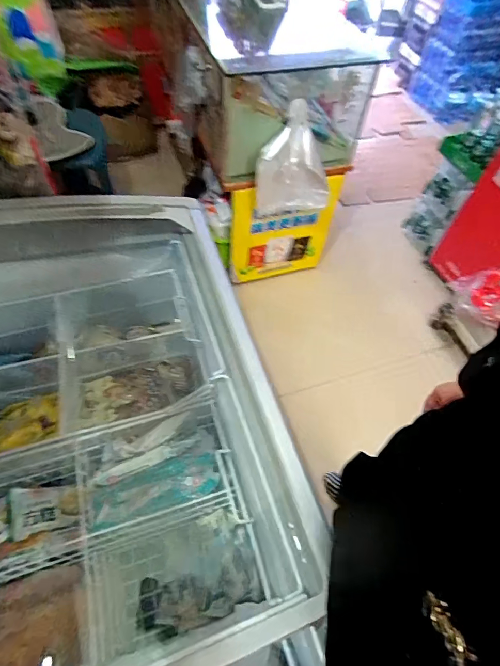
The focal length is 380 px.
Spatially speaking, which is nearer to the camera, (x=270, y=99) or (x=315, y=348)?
(x=270, y=99)

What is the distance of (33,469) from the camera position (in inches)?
28.15

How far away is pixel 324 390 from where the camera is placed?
5.156 feet

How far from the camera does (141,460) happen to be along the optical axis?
0.697 m

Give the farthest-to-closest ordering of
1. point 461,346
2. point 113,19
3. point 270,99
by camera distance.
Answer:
point 113,19 > point 461,346 > point 270,99

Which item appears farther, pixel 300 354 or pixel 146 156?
pixel 146 156

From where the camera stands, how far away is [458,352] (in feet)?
5.219

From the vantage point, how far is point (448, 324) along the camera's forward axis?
1591mm

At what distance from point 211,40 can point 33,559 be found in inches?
97.39

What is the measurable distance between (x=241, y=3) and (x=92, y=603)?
1.880 meters

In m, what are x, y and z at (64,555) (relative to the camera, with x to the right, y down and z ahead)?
(-0.331, 0.397, 0.687)

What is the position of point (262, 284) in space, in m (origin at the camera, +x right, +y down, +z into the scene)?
(0.061, -0.232, 1.849)

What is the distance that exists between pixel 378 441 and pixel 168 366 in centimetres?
103.3

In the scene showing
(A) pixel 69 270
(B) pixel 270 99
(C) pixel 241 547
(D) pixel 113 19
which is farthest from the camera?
(D) pixel 113 19

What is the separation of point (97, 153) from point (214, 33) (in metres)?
1.067

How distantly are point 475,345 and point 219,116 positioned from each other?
1.314 meters

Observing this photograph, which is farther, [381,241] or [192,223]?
[381,241]

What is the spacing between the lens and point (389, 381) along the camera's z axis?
5.165 ft

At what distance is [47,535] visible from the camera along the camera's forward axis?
0.708 meters

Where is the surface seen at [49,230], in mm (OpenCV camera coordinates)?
(-387, -199, 742)

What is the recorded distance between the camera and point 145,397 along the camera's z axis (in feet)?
2.639

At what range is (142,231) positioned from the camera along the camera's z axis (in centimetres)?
79.7

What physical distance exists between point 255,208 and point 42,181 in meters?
0.831
